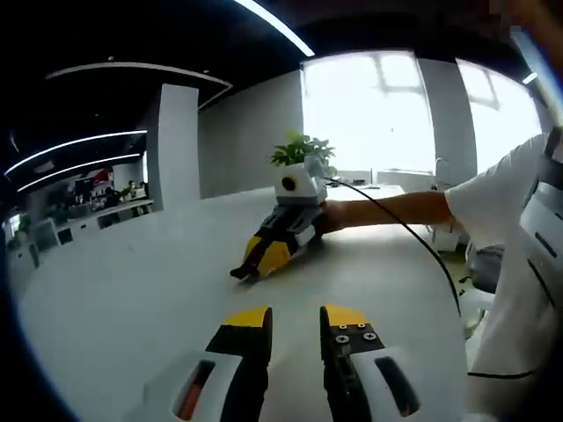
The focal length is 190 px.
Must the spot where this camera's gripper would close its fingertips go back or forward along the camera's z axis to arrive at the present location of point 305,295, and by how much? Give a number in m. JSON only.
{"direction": "forward", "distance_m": 0.074}

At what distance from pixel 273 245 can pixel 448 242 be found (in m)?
2.157

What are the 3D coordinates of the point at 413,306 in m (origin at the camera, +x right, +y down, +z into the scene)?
(0.132, 0.091, 0.152)

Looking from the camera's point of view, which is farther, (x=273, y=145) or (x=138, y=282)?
(x=273, y=145)

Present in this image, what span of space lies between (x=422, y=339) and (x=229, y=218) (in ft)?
1.885

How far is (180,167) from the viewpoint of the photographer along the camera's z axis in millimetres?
2575

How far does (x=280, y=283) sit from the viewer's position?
0.225 m

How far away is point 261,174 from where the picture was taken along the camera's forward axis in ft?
9.658

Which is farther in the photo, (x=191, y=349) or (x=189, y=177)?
(x=189, y=177)

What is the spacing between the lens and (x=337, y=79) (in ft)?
6.651

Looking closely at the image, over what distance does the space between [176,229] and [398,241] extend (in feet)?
1.907

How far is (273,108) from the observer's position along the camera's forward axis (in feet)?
8.290

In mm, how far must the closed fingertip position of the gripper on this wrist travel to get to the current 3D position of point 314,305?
75

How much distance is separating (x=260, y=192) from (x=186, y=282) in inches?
40.44

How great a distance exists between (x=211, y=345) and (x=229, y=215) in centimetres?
57.7

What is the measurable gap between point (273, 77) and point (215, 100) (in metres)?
1.487

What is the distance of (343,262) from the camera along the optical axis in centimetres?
26.8

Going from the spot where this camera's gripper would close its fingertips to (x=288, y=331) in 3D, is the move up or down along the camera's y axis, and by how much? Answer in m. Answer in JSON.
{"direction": "down", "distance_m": 0.049}

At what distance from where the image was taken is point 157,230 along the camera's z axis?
480 millimetres

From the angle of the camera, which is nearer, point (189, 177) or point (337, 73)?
point (337, 73)

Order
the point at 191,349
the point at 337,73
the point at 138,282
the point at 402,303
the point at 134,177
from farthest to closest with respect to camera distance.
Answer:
the point at 134,177, the point at 337,73, the point at 138,282, the point at 402,303, the point at 191,349

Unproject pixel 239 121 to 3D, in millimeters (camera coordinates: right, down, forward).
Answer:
(-885, -1759, 2896)

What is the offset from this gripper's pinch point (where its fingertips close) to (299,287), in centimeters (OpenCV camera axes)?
(1.5, 3.0, 9.2)

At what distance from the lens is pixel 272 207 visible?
0.696 m

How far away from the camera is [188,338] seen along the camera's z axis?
0.130m

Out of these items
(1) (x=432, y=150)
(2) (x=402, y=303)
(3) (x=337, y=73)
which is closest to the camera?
(2) (x=402, y=303)

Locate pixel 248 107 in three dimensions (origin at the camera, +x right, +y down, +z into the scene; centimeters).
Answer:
(-70.8, -194.8, 273.4)
